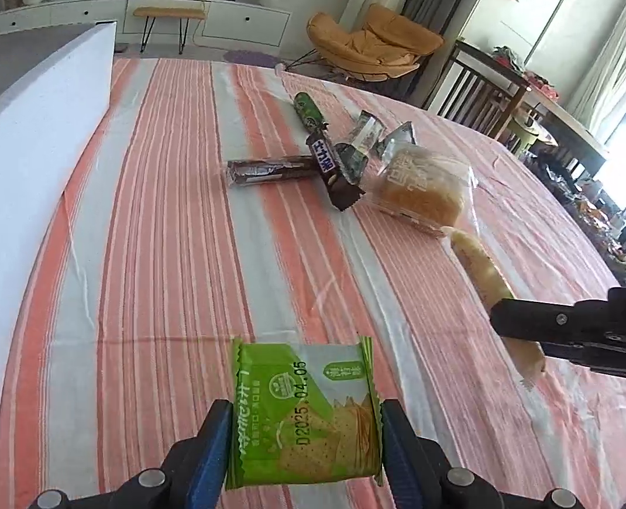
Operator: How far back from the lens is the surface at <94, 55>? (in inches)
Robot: Roughly 8.7 in.
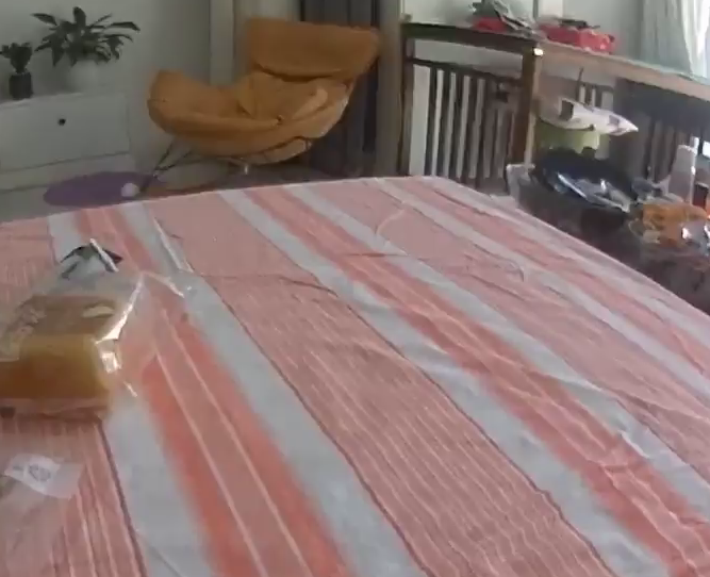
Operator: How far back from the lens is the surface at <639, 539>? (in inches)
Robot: Roughly 10.9 in.
